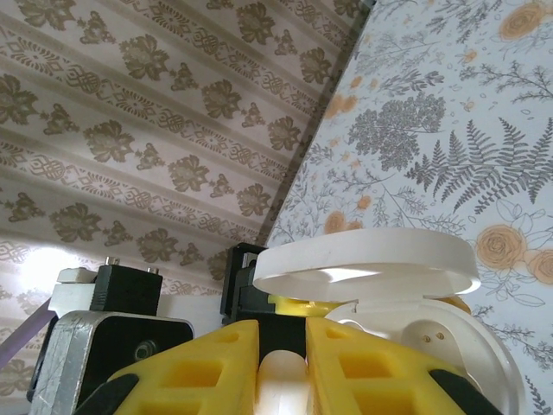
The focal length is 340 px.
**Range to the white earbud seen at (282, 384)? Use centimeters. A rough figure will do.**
approx. 9 centimeters

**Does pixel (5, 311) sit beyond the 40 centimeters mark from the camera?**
yes

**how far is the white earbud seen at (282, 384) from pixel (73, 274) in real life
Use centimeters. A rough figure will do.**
approx. 9 centimeters

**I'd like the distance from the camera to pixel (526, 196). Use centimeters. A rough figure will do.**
approx. 29 centimeters

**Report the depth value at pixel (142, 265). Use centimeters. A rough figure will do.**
approx. 60 centimeters

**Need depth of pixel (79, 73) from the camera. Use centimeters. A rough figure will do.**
approx. 49 centimeters

